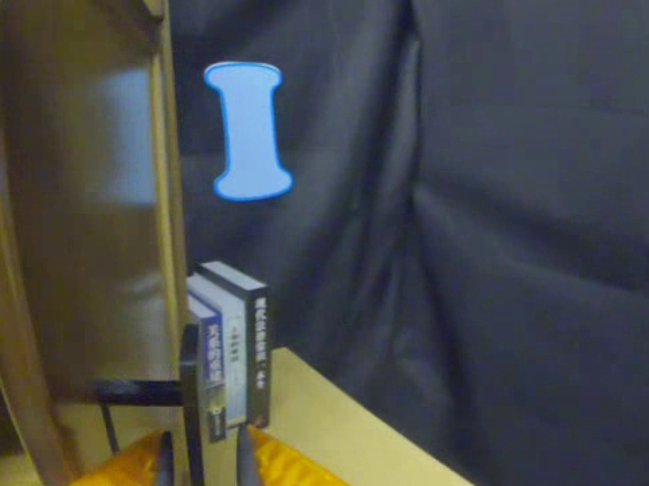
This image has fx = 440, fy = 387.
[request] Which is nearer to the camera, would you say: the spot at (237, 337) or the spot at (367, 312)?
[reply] the spot at (237, 337)
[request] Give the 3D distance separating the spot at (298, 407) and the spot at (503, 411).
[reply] 55.6 cm
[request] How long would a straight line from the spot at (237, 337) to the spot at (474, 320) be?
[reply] 63.8 cm
